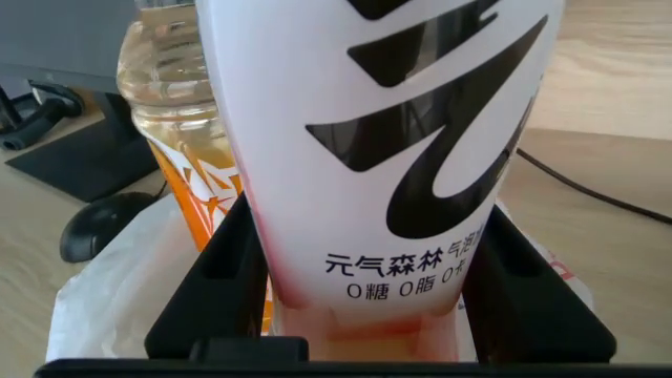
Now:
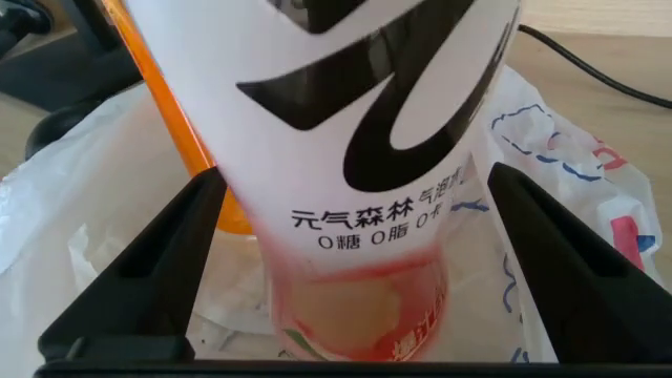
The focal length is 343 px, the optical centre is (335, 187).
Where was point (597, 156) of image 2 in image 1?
hidden
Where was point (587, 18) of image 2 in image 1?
[552, 117]
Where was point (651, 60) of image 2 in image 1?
[606, 159]
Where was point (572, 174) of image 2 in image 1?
hidden
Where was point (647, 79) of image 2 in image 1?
[602, 178]
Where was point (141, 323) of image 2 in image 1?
on the gripper
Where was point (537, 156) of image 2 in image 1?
hidden
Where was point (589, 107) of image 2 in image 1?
[552, 206]
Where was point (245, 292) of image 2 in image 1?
out of view
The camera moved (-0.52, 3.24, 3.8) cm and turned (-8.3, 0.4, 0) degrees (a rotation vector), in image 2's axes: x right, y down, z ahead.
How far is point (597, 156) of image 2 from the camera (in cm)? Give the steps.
Same point in image 1: hidden, so can't triangulate
Depth ≈ 15.0 cm
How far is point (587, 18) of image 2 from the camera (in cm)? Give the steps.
Same point in image 1: (552, 117)
Lens distortion: small
With the camera's turn undone = (552, 117) rotated by (8.3, -0.4, 0) degrees = (558, 64)
Parallax in y = 64 - 18 = 46 px
Pixels from centre = 64 - 187 = -123 px
Depth = (focal length * move down - pixels from centre * move ahead) / parallax = (343 * 3.24 - (-123) * 3.8) / 46 = (1111.32 - (-467.4)) / 46 = 1578.72 / 46 = 34.3 cm
